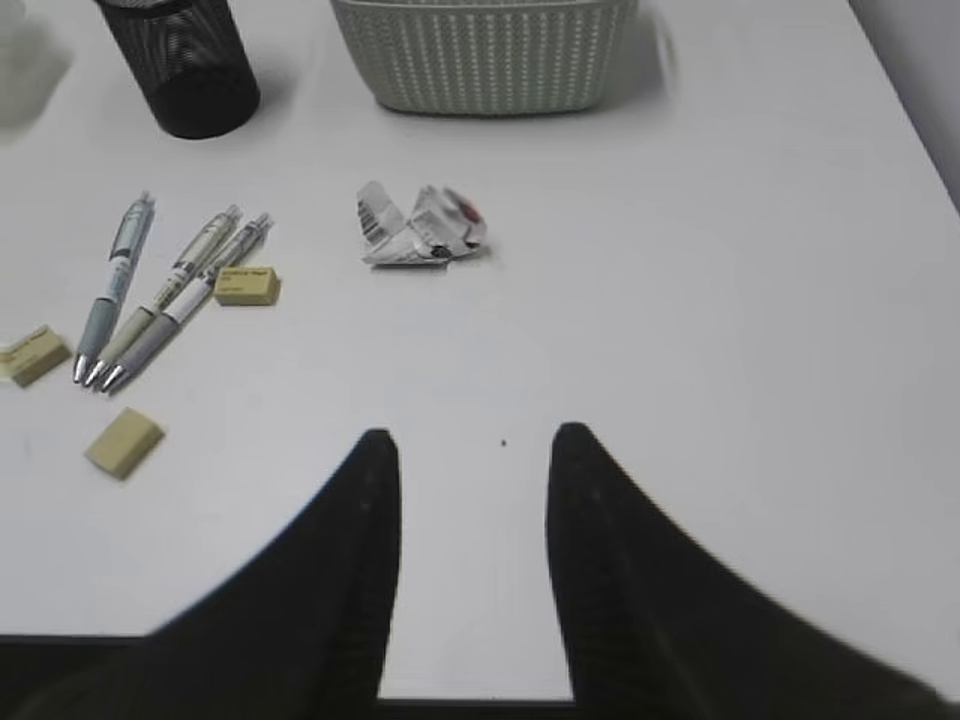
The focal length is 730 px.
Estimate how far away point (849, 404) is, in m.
0.370
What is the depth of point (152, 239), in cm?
45.9
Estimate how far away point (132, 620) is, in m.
0.329
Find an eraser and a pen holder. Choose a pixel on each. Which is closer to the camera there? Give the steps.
Eraser: pixel (131, 435), depth ≈ 36.8 cm
Pen holder: pixel (182, 45), depth ≈ 46.3 cm
Depths: 36.8 < 46.3
Closer to the camera: eraser
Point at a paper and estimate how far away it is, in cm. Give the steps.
Location: (444, 231)
Opposite edges: (362, 223), (485, 223)
Apparent span = 485 − 362 = 123 px
Physical span ≈ 7.4 cm
Distance = focal length × physical span / apparent span = 730 × 7.4 / 123 = 43.9 cm
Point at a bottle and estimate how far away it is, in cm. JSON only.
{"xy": [35, 63], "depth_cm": 56.8}
